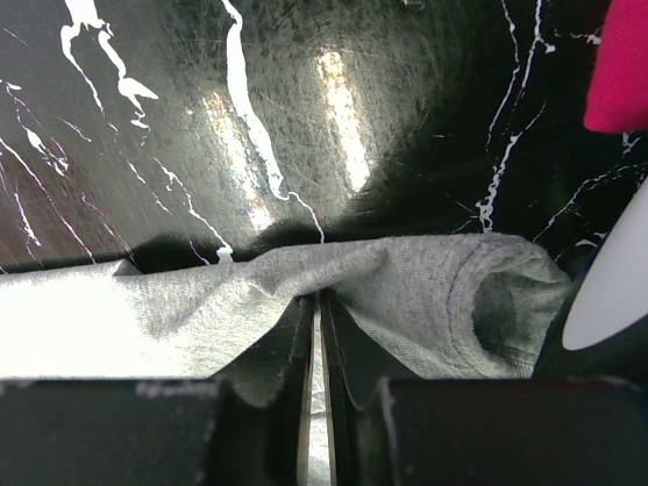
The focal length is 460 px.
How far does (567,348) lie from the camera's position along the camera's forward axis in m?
0.070

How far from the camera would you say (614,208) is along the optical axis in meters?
0.102

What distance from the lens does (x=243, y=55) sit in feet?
0.371

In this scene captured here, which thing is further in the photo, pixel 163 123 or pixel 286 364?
pixel 163 123

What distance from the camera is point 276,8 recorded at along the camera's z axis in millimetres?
103

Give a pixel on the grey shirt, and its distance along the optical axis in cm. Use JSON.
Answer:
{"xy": [410, 293], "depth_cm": 12.6}

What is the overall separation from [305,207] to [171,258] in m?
0.066

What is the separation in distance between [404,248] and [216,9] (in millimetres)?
76

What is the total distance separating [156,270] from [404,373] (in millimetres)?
128

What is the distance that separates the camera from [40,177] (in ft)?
0.566

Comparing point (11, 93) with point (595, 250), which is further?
point (11, 93)

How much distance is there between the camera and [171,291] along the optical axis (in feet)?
0.553

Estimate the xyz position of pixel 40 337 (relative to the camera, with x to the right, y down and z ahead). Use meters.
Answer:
(-0.149, 0.050, 0.237)

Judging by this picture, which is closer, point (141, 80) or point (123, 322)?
point (141, 80)

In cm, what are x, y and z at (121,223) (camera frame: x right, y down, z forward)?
(-7.6, -0.7, 17.1)

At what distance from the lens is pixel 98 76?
0.134 m

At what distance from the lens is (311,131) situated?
0.389 ft

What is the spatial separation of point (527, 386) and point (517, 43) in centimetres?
7.9
